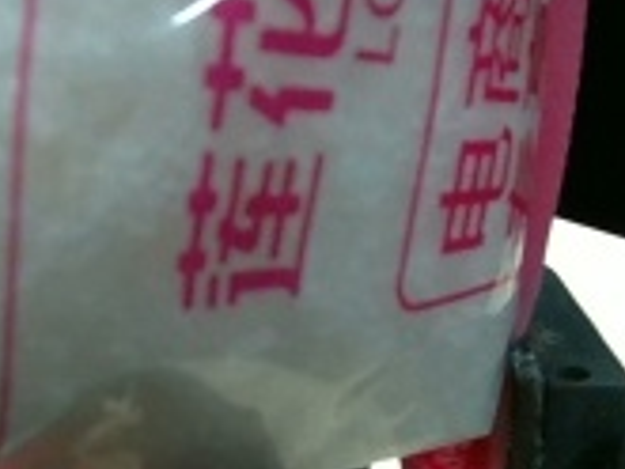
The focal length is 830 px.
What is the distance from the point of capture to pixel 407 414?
0.07m

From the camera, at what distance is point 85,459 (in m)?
0.06

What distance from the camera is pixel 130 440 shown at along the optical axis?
0.06m

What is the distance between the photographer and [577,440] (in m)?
0.07

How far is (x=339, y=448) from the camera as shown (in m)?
0.07

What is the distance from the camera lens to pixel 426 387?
0.07 m

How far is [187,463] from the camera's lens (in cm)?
6.3

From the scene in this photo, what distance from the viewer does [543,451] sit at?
7.4 centimetres
